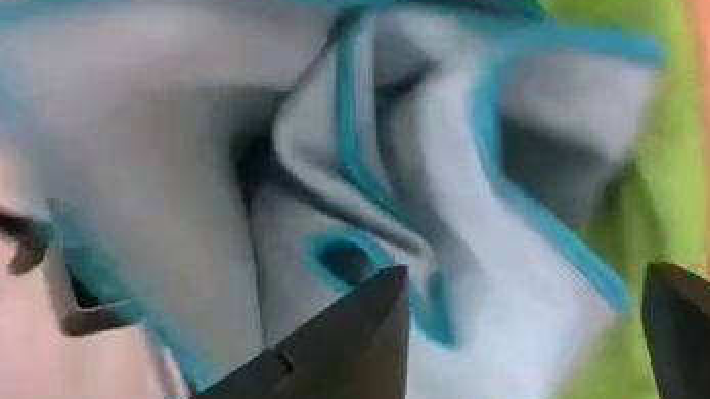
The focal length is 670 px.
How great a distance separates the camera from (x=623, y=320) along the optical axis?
0.183m

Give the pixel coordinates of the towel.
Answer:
(213, 113)

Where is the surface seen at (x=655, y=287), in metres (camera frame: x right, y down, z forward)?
(0.046, 0.014, 0.095)

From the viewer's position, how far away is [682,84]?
169mm

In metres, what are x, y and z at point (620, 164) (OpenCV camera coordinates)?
(0.074, -0.010, 0.175)

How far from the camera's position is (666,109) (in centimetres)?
16.9

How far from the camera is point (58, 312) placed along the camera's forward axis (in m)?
0.384

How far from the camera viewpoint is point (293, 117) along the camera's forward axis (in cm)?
15.5

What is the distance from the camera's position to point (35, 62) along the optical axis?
0.395 feet

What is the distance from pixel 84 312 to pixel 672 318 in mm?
348

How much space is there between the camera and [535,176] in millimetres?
179

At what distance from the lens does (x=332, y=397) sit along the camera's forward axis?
66mm
